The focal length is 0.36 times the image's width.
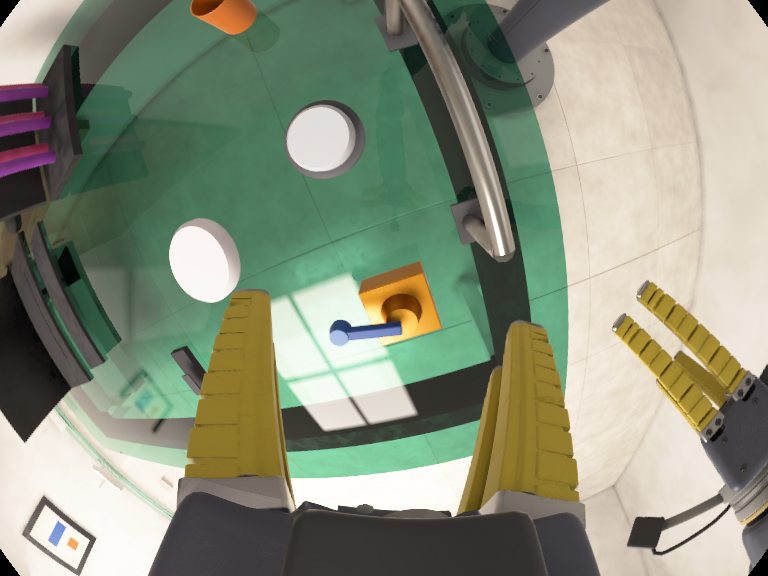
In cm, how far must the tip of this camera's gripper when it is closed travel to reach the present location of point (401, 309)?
19.5

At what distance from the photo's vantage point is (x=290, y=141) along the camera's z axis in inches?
12.21

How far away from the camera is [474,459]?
0.095 m

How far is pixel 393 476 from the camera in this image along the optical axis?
2048 mm

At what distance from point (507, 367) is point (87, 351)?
1206 millimetres

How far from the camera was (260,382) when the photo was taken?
0.250ft

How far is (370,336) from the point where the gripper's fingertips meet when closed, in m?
0.195

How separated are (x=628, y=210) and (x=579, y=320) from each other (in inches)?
26.97

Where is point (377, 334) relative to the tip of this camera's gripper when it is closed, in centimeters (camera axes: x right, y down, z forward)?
(-1.0, 2.8, 19.0)

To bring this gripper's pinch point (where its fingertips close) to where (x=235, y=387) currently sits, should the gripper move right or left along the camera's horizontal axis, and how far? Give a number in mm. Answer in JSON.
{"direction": "left", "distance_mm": 46}

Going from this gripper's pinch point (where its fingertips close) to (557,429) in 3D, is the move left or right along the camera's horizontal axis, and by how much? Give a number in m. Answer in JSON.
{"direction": "right", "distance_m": 0.051}

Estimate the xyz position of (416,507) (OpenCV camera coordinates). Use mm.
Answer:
(356, 2401, 2390)

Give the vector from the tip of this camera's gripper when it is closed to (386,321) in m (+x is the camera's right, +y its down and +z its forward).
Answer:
(0.001, 0.014, 0.202)

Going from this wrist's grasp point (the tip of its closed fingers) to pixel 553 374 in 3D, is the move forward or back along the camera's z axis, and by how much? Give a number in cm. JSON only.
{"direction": "back", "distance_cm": 5.2}

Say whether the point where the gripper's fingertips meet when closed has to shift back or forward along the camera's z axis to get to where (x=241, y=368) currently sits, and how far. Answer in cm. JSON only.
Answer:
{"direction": "back", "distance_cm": 6.6}

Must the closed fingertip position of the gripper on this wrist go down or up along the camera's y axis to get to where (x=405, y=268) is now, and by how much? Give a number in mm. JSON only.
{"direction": "up", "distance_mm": 55}

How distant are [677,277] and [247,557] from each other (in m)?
2.353

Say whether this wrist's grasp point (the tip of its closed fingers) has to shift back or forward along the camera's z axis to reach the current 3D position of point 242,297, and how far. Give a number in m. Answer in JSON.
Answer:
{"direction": "back", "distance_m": 0.024}

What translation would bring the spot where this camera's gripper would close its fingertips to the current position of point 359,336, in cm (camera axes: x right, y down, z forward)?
(-3.2, 3.1, 19.2)

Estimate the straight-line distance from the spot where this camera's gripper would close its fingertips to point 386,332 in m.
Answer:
0.190
